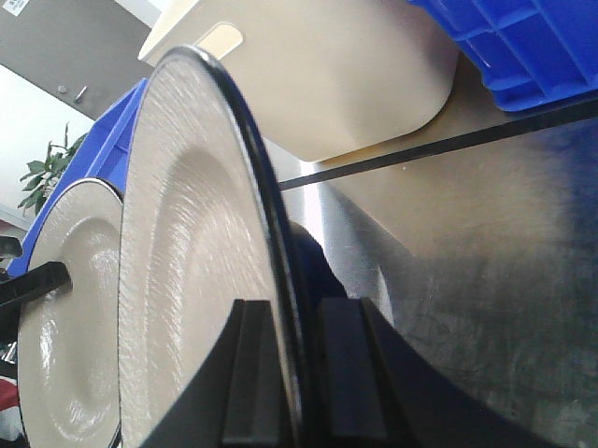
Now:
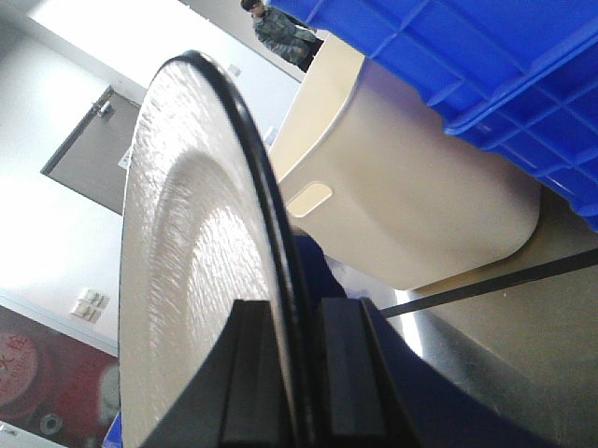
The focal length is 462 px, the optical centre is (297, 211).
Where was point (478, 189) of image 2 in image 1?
[398, 53]
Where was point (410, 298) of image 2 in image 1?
[315, 169]
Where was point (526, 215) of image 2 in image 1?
[439, 87]
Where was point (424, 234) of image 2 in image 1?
[337, 100]
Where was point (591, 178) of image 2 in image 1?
[509, 44]
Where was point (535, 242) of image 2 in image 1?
[442, 118]
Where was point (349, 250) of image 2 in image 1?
[258, 112]
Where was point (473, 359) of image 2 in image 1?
[365, 226]
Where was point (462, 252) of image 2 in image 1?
[371, 123]
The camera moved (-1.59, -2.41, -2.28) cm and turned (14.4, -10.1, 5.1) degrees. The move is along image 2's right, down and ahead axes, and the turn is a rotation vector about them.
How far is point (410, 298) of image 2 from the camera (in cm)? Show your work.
Match in image 1: (315, 169)
Lens distortion: small
Corrected for the turn = (315, 169) rotated by (-14.4, 10.1, -5.1) degrees = (400, 281)
Shift in y = 281 - 298 = -17 px
Pixels from centre = 281 - 211 = 70 px
Depth = (focal length · move down - pixels from centre · move ahead) / shift = (462 · (-2.41) - 70 · (-2.28)) / (-17) = (-1113.42 - (-159.6)) / (-17) = -953.82 / (-17) = 56.1 cm
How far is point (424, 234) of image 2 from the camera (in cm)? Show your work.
Match in image 1: (337, 100)
Lens distortion: small
Corrected for the turn = (337, 100) rotated by (-14.4, 10.1, -5.1) degrees = (414, 210)
Shift in y = 210 - 234 = -24 px
Pixels from centre = 210 - 211 = -1 px
Depth = (focal length · move down - pixels from centre · move ahead) / shift = (462 · (-2.41) - (-1) · (-2.28)) / (-24) = (-1113.42 - 2.28) / (-24) = -1115.7 / (-24) = 46.5 cm
